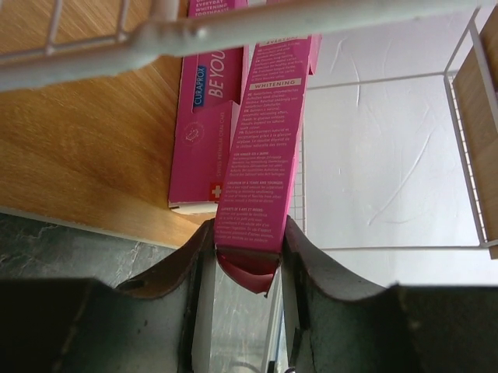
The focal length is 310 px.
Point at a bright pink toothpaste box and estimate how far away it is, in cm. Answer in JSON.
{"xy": [261, 132], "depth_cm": 14.0}
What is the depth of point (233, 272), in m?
0.134
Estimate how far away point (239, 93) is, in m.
0.198
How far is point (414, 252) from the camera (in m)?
0.600
